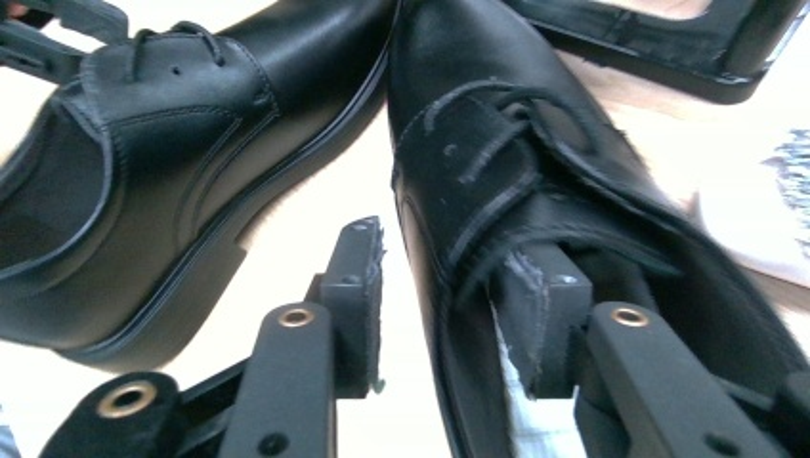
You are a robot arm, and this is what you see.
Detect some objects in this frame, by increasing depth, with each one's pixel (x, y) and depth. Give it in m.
1. black leather shoe: [125, 205], 0.161 m
2. black plastic frame: [721, 54], 0.185 m

